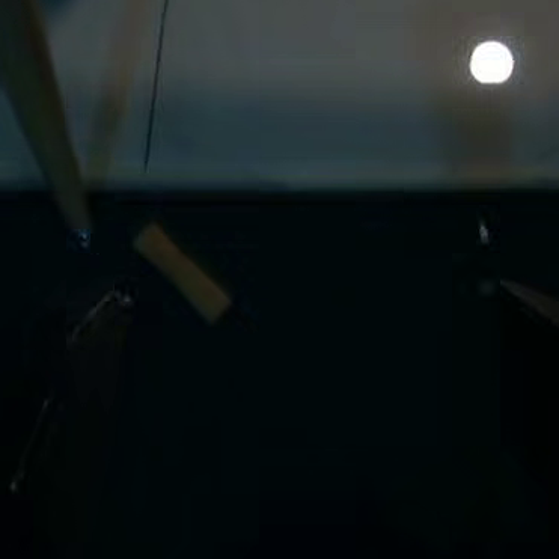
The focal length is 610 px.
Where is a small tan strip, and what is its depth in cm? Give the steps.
Position in the image: (180, 270)
Opposite edges: (140, 231), (223, 315)
Apparent size = sqrt((223 - 140)^2 + (315 - 231)^2) = 118 px
True size ≈ 15.3 cm
Depth = focal length * true size / apparent size = 610 * 15.3 / 118 = 79.1 cm
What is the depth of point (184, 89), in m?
0.847
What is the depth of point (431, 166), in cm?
78.0
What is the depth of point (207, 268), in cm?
75.7
